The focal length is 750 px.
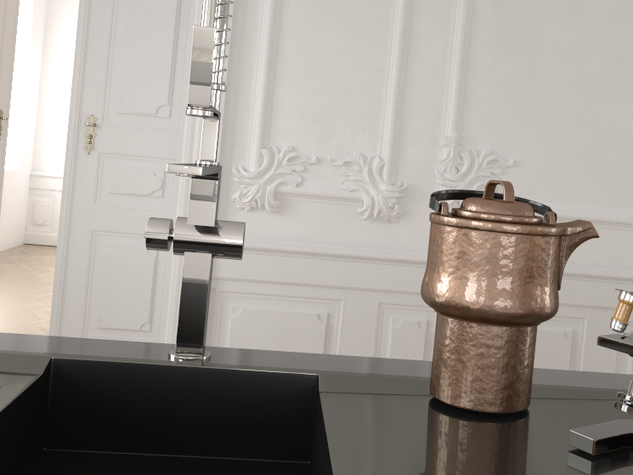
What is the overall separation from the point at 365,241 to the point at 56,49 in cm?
616

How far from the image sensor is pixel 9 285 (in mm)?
6084

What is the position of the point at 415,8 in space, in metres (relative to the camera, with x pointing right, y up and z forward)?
(0.45, 1.05, 3.35)

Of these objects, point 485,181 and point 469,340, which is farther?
point 485,181

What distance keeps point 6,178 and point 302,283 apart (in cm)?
533

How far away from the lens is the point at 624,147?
3.46 meters

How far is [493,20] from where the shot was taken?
3.38m

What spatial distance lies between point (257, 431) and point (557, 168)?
279 cm

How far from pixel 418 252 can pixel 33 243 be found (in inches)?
244

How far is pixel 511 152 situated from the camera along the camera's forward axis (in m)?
3.44

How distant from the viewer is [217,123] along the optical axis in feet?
3.35

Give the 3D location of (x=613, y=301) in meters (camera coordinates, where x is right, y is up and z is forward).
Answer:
(1.40, -0.30, 3.51)

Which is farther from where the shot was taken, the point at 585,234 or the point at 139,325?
the point at 139,325

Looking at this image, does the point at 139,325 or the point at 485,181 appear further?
the point at 139,325

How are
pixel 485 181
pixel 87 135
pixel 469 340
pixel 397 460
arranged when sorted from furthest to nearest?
pixel 87 135, pixel 485 181, pixel 469 340, pixel 397 460

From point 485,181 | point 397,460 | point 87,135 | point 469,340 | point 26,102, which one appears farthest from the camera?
point 26,102

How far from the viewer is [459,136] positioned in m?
3.41

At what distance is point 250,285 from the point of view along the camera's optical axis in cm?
343

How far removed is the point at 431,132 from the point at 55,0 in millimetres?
6327

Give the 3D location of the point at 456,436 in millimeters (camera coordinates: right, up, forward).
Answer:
(155, -218, 839)

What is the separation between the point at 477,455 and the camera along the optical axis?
2.59 feet

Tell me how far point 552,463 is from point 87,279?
3490 mm

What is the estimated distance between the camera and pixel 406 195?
344 cm
